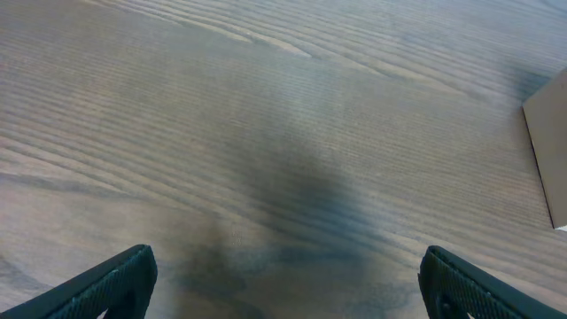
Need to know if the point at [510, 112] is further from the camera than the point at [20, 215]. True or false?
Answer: True
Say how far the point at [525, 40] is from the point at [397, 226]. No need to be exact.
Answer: 13 inches
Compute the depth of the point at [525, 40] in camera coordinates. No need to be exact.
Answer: 14 inches
